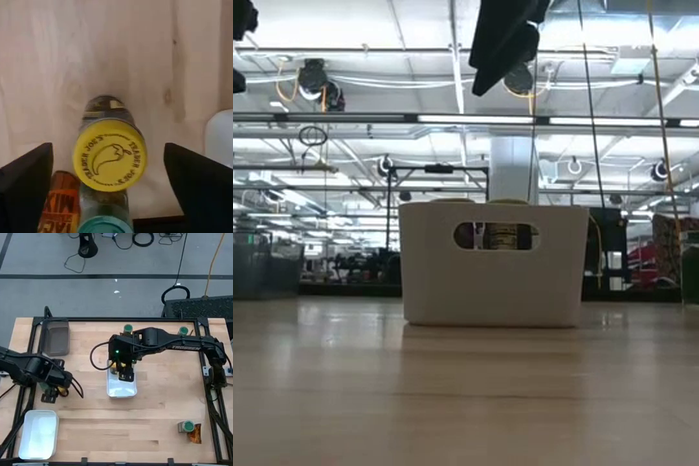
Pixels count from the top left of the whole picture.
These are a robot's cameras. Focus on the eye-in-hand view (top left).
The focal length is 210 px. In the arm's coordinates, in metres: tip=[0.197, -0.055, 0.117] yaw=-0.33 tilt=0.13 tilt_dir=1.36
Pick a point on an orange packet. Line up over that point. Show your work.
Orange packet: pixel (65, 197)
Going straight down, the gripper lands at: (106, 142)
Offset right in the picture ≈ -0.038 m
Offset up in the picture ≈ -0.085 m
Picture right, in the arm's axes = (cos(yaw), sin(yaw)) = (cos(-0.33), sin(-0.33)) = (0.946, -0.324)
Picture up, in the arm's axes = (-sin(yaw), cos(yaw)) = (0.324, 0.946)
Move = offset right × picture right + offset up × picture up = -0.038 × (0.946, -0.324) + (-0.085) × (0.324, 0.946) = (-0.063, -0.068) m
New position = tip + move = (0.197, -0.055) + (-0.063, -0.068) = (0.134, -0.123) m
Distance to move = √((-0.063)² + (-0.068)²) = 0.093 m
Already lined up (within 0.02 m)? 0.093 ≥ 0.02, so no
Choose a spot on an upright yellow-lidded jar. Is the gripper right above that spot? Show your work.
Upright yellow-lidded jar: pixel (109, 155)
Going straight down, the gripper lands at: (106, 142)
Offset right in the picture ≈ 0.002 m
Offset up in the picture ≈ -0.009 m
Picture right, in the arm's axes = (cos(yaw), sin(yaw)) = (cos(-0.33), sin(-0.33)) = (0.946, -0.324)
Picture up, in the arm's axes = (-sin(yaw), cos(yaw)) = (0.324, 0.946)
Move = offset right × picture right + offset up × picture up = 0.002 × (0.946, -0.324) + (-0.009) × (0.324, 0.946) = (-0.001, -0.009) m
New position = tip + move = (0.197, -0.055) + (-0.001, -0.009) = (0.196, -0.064) m
Distance to move = √((-0.001)² + (-0.009)²) = 0.009 m
Lined up (within 0.02 m)? 0.009 < 0.02, so yes
